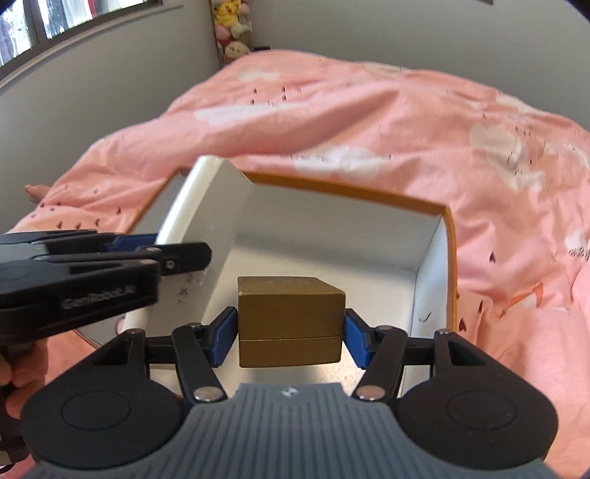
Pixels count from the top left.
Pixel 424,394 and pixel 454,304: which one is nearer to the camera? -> pixel 424,394
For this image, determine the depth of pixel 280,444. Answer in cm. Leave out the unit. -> 4.0
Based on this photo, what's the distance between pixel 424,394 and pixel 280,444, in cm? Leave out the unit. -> 3.4
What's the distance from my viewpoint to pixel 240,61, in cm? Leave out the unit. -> 75.8
